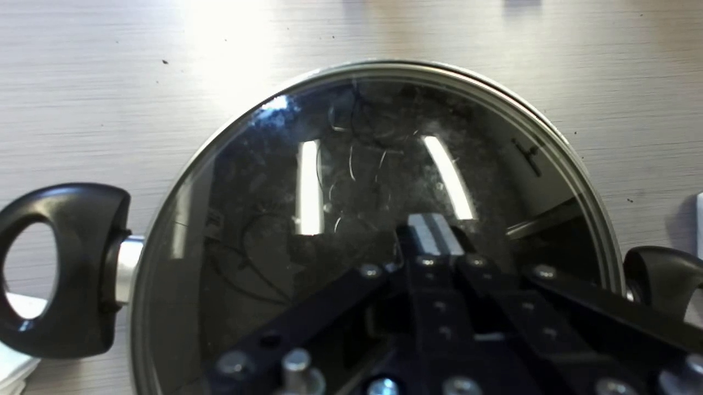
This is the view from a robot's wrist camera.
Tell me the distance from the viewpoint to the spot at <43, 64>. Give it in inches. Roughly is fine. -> Depth: 11 inches.
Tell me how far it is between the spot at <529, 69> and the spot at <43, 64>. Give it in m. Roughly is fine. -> Just about 0.36 metres.
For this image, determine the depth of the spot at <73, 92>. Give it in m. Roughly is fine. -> Somewhere near 0.28 metres.
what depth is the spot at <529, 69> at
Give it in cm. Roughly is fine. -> Around 33 centimetres.
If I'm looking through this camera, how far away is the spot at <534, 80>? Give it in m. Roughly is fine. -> It's about 0.33 metres away.
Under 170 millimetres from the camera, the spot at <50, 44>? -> no
